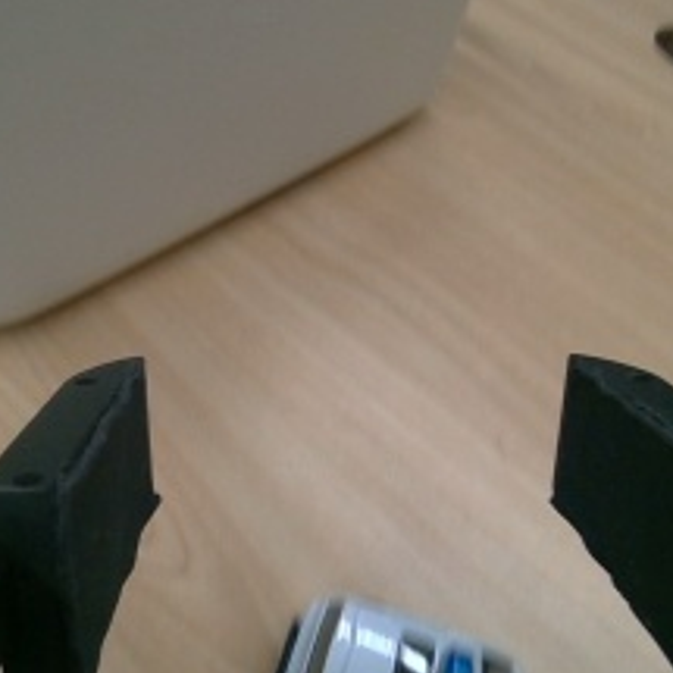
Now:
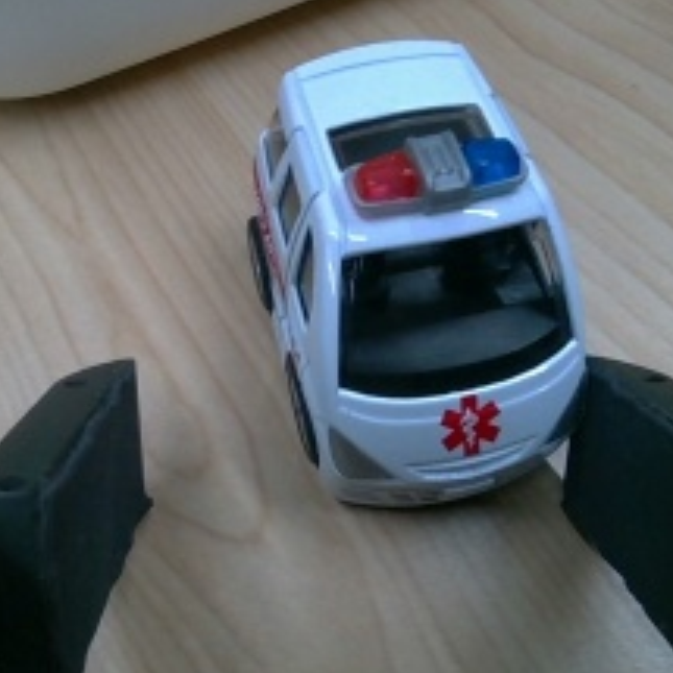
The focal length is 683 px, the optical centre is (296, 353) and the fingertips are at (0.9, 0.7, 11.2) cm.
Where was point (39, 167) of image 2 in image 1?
[20, 368]
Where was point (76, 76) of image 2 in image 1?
[50, 294]
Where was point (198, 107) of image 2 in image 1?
[121, 323]
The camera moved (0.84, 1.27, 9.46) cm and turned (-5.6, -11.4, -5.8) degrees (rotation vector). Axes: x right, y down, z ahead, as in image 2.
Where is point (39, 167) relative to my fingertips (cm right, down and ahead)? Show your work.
In image 1: (20, 368)
Lens distortion: small
With the camera's turn undone = (20, 368) rotated by (5.6, 11.4, 5.8) degrees = (170, 282)
Parallax in x = 170 - 39 = 131 px
Pixels from centre = 170 - 296 = -126 px
Depth = (focal length · move right - pixels from centre · move ahead) / parallax = (683 · 0.84 - (-126) · 9.46) / 131 = (573.72 - (-1191.96)) / 131 = 1765.68 / 131 = 13.5 cm
Right of the camera = (x - centre x) · depth / focal length = (39 - 296) · 13.5 / 683 = -5.1 cm
Down from the camera = (y - centre y) · depth / focal length = (167 - 353) · 13.5 / 683 = -3.7 cm
Offset = (right, down, depth) - fingertips = (-5.1, -3.7, 13.5) - (0.9, 0.7, 11.2) = (-6.0, -4.4, 2.3) cm
If I closed now, would that point be between the fingertips? no
